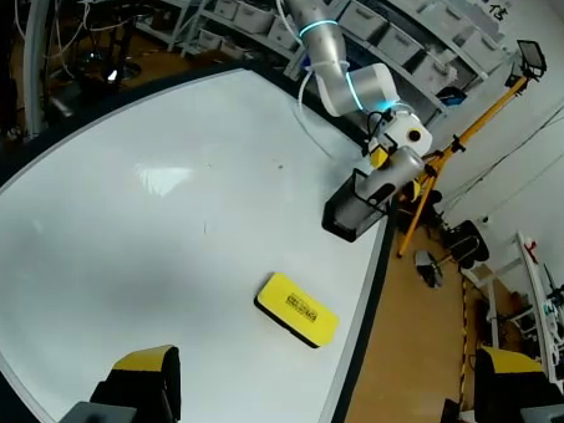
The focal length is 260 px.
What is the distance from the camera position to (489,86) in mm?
1566

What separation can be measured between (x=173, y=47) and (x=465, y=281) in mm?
3861

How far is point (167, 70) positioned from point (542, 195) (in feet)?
12.93

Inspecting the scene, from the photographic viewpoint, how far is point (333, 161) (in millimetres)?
619

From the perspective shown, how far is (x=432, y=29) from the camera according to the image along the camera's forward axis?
1277mm

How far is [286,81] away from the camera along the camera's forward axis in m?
0.82

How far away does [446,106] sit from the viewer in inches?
60.72

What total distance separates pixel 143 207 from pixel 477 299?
9.335 ft

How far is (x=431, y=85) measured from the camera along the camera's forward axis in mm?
1517

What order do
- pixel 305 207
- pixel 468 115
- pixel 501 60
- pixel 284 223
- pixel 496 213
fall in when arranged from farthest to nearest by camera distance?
pixel 496 213 → pixel 468 115 → pixel 501 60 → pixel 305 207 → pixel 284 223

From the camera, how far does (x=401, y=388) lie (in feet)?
3.67

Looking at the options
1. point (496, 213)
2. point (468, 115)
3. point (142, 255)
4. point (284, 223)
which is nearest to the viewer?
point (142, 255)

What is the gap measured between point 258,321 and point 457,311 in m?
2.18

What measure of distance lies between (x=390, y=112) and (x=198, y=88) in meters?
0.44

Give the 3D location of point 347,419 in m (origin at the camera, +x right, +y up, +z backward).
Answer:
(0.269, -0.978, -0.918)

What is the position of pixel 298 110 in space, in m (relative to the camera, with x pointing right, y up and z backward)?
(0.038, 0.291, -0.712)

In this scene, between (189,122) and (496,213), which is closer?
(189,122)

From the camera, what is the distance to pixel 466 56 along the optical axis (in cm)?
125.0

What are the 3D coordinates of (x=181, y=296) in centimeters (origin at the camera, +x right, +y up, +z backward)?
(-12.4, -9.8, -28.8)

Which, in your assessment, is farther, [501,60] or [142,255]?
[501,60]

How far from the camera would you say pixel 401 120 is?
0.42m

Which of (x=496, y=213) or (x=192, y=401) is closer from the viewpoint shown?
(x=192, y=401)

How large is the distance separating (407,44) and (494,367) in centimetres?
204.6
